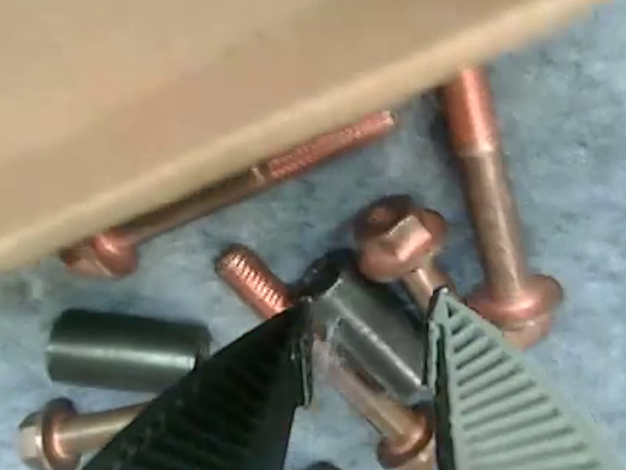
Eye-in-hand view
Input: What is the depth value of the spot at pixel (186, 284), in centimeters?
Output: 15.8cm
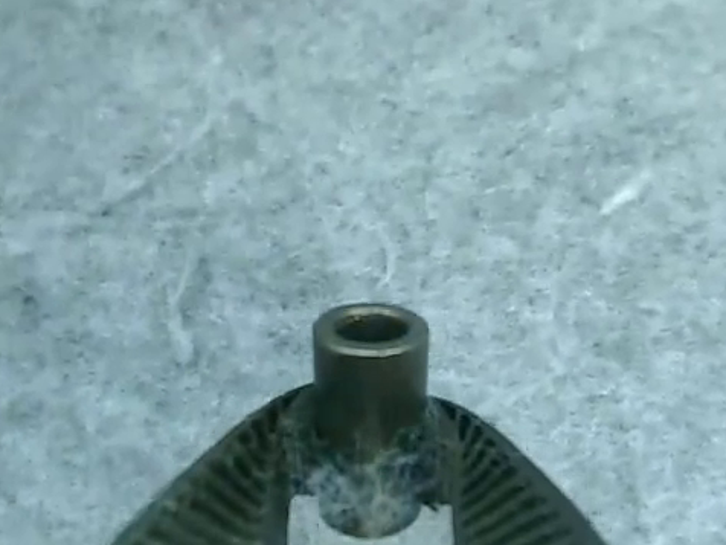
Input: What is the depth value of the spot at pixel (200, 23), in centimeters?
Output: 16.7cm
